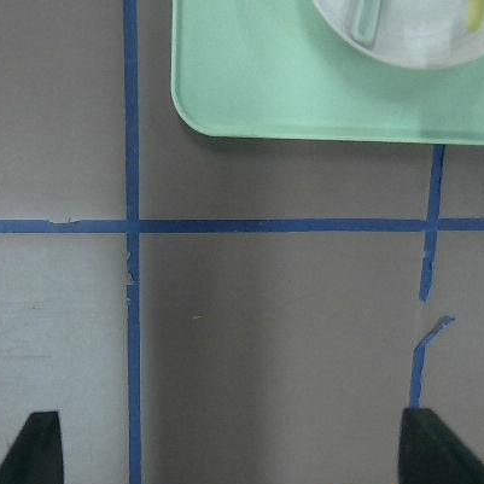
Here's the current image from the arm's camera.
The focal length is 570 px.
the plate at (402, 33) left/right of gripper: right
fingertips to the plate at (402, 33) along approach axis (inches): 11.6
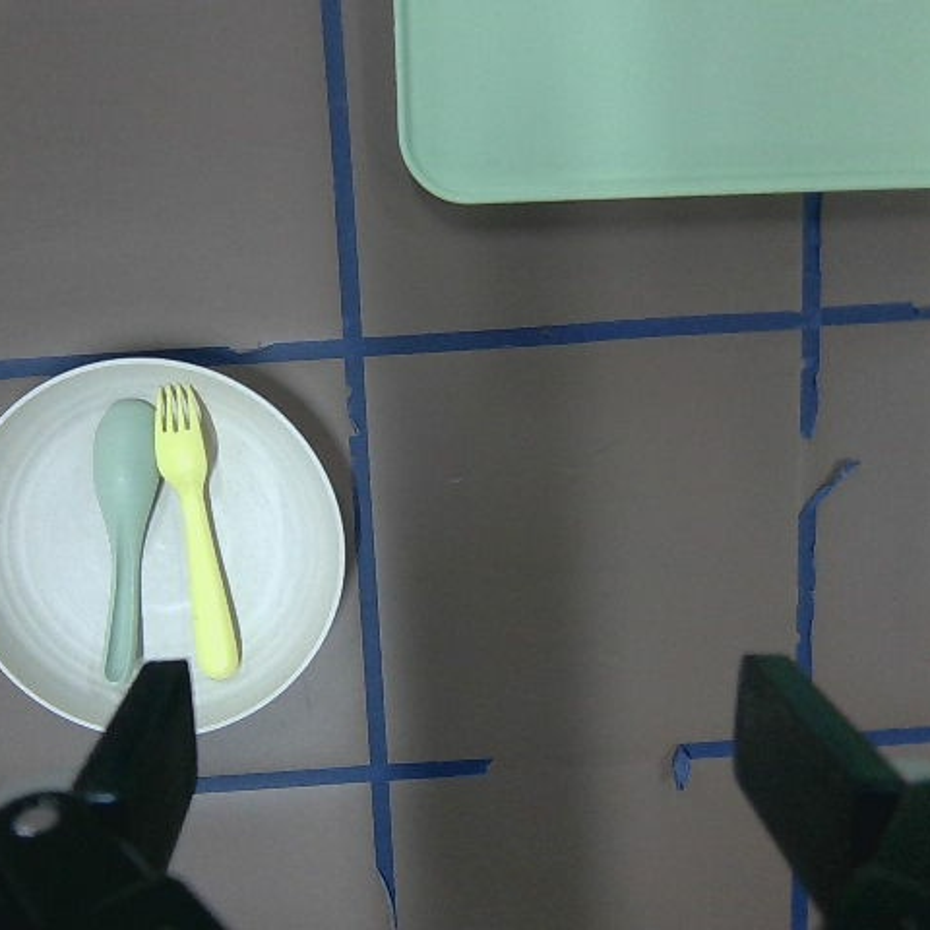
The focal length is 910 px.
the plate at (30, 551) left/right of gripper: left
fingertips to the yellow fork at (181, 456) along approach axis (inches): 11.5
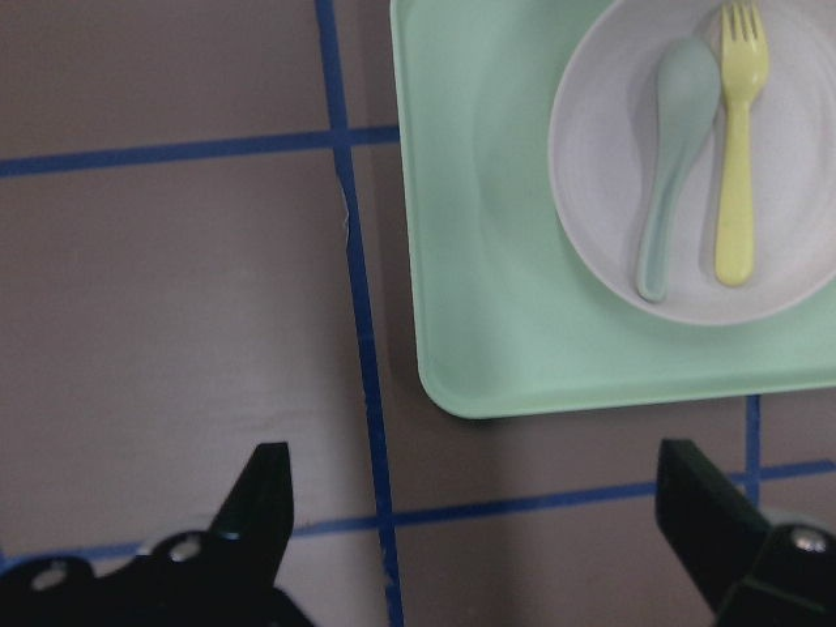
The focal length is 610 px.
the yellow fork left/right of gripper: right
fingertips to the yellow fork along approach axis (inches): 8.0
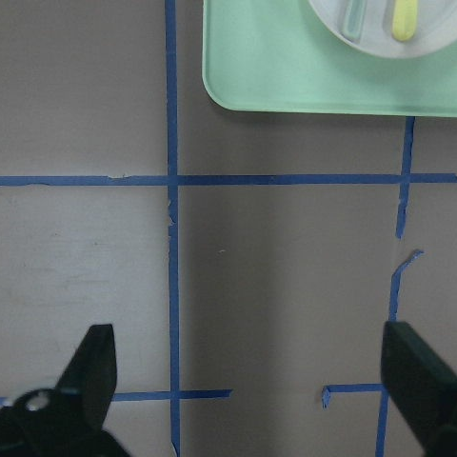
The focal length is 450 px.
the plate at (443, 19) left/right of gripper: right
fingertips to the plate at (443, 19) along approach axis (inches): 11.9
